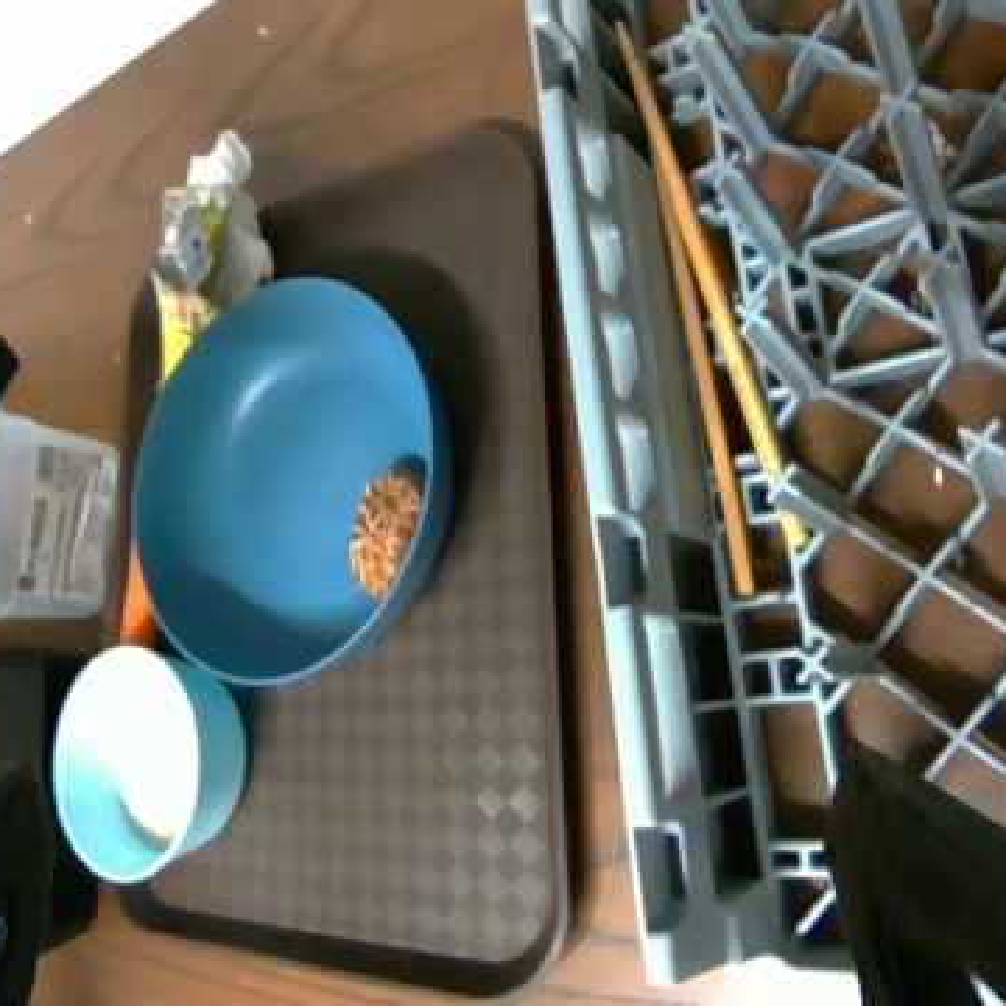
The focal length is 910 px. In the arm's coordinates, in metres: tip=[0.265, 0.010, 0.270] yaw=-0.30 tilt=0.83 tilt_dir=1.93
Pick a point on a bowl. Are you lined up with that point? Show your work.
Bowl: at (297, 409)
Going straight down, the gripper lands at: (887, 727)
Error right in the image: about -0.286 m
Error up in the image: about 0.162 m
Image right, in the arm's axes = (cos(yaw), sin(yaw)) = (cos(-0.30), sin(-0.30)) = (0.955, -0.296)
Image up, in the arm's axes = (-sin(yaw), cos(yaw)) = (0.296, 0.955)
Move = error right * image right + error up * image up = -0.286 * (0.955, -0.296) + 0.162 * (0.296, 0.955) = (-0.225, 0.239) m
Goal = tip + move = (0.265, 0.010) + (-0.225, 0.239) = (0.040, 0.249) m
Distance to move = sqrt((-0.225)^2 + 0.239^2) = 0.328 m
Lined up (within 0.02 m)? 0.328 >= 0.02, so no
